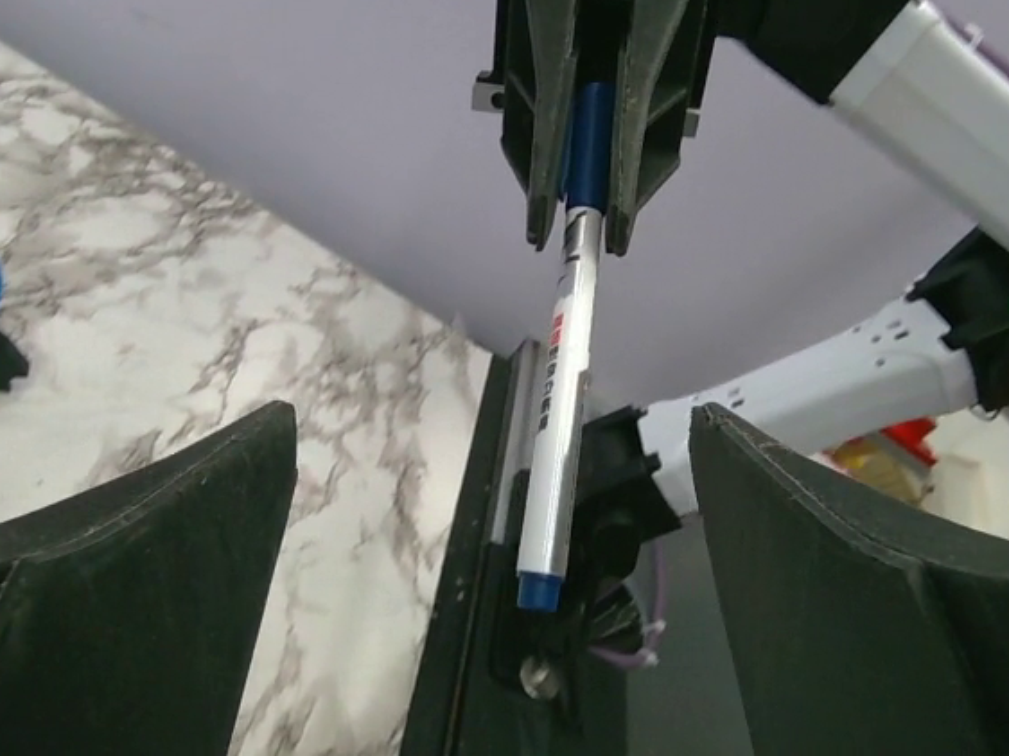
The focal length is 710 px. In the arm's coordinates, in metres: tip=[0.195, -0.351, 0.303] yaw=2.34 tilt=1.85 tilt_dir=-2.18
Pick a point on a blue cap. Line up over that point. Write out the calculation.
Blue cap: at (537, 586)
Where the gripper would land: below the picture
Offset right in the picture ~ 0.025 m
Offset up in the picture ~ -0.017 m (measured parallel to the ground, though from here the point appears above the landing spot)
Picture right, in the arm's axes = (cos(yaw), sin(yaw)) = (cos(2.34), sin(2.34)) = (-0.696, 0.718)
Picture up, in the arm's axes = (-sin(yaw), cos(yaw)) = (-0.718, -0.696)
Move = offset right * picture right + offset up * picture up = 0.025 * (-0.696, 0.718) + (-0.017) * (-0.718, -0.696) = (-0.005, 0.030) m
New position = tip + move = (0.195, -0.351) + (-0.005, 0.030) = (0.190, -0.321) m
Length of the move = sqrt((-0.005)**2 + 0.030**2) = 0.030 m
Lined up before the move (within 0.02 m)? 0.030 >= 0.02, so no
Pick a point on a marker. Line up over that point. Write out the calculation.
Marker: at (544, 545)
Where the gripper would land: below the picture
Offset right in the picture ~ 0.022 m
Offset up in the picture ~ -0.012 m (measured parallel to the ground, though from here the point appears above the landing spot)
Picture right, in the arm's axes = (cos(yaw), sin(yaw)) = (cos(2.34), sin(2.34)) = (-0.696, 0.718)
Picture up, in the arm's axes = (-sin(yaw), cos(yaw)) = (-0.718, -0.696)
Move = offset right * picture right + offset up * picture up = 0.022 * (-0.696, 0.718) + (-0.012) * (-0.718, -0.696) = (-0.007, 0.024) m
New position = tip + move = (0.195, -0.351) + (-0.007, 0.024) = (0.188, -0.327) m
Length of the move = sqrt((-0.007)**2 + 0.024**2) = 0.025 m
Lined up before the move (within 0.02 m)? 0.025 >= 0.02, so no
